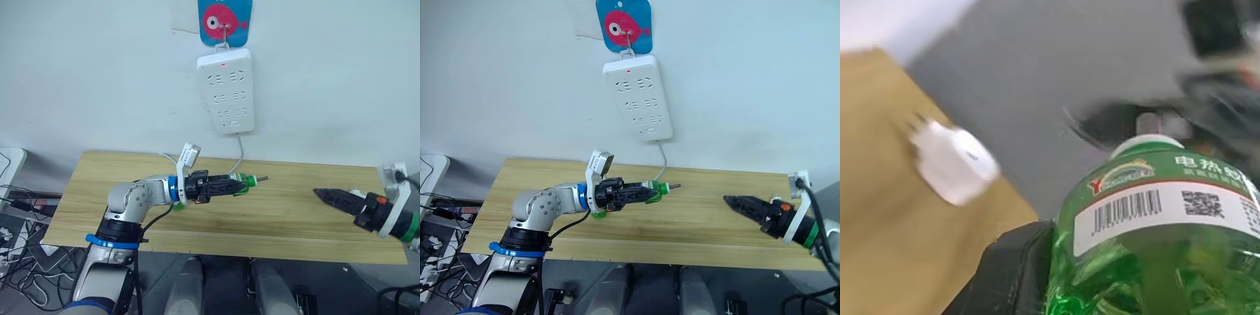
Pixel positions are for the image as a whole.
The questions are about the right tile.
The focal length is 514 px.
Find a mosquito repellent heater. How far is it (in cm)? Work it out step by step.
Pixel: (954, 161)
Edges: (916, 126), (983, 192)
Apparent size = √((983 − 916)² + (192 − 126)²) = 94 px
Real size ≈ 8.6 cm
Depth = focal length × real size / apparent size = 514 × 8.6 / 94 = 47.0 cm
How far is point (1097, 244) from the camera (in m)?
0.079
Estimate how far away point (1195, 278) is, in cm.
8.0
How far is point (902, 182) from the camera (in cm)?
43.6
